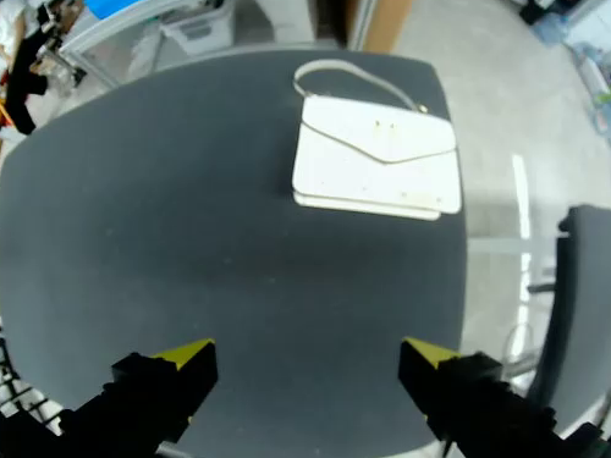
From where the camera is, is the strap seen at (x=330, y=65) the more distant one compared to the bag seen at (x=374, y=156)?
yes
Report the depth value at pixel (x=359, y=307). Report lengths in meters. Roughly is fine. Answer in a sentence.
From the lens, pixel (x=359, y=307) is about 0.32 meters away.
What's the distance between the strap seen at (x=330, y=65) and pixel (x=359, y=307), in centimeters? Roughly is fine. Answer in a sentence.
A straight line from the strap seen at (x=330, y=65) to pixel (x=359, y=307) would be 36 centimeters long.
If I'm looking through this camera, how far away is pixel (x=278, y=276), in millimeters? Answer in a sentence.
The range from the camera to pixel (x=278, y=276) is 326 millimeters.
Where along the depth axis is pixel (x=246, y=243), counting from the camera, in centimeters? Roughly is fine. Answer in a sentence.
The camera is separated from pixel (x=246, y=243) by 33 centimeters.
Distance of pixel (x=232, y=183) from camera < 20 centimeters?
no
